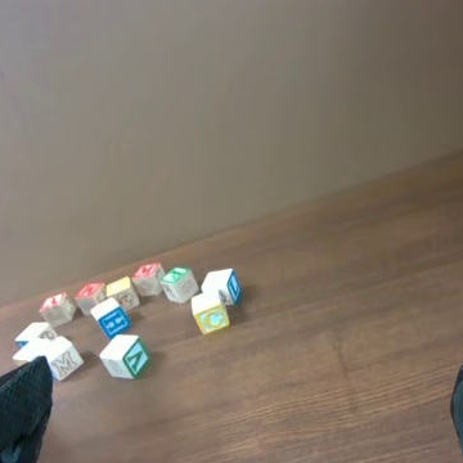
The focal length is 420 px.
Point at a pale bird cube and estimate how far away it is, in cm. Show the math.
Pixel: (206, 302)
Edge pixels: (203, 294), (215, 329)
Size in pixels = sqrt((215 - 203)**2 + (329 - 294)**2) = 37 px
True size ~ 3.8 cm
Distance = focal length * true size / size in pixels = 420 * 3.8 / 37 = 43.1 cm
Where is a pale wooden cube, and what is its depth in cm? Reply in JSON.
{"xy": [148, 274], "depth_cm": 52.7}
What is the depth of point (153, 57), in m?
0.533
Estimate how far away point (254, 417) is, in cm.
31.7
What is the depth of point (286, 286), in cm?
45.7
